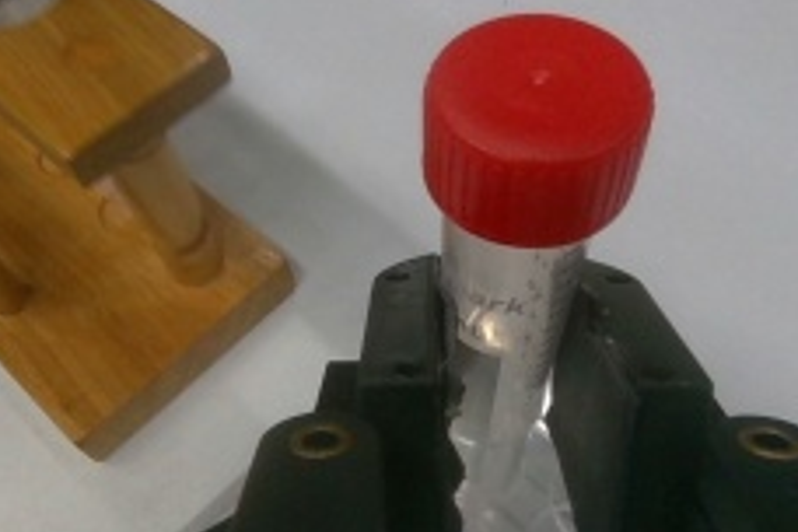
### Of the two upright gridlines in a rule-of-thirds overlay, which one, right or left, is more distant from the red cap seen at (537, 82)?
left

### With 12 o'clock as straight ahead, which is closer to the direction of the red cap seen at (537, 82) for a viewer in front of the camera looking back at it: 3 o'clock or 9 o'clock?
9 o'clock

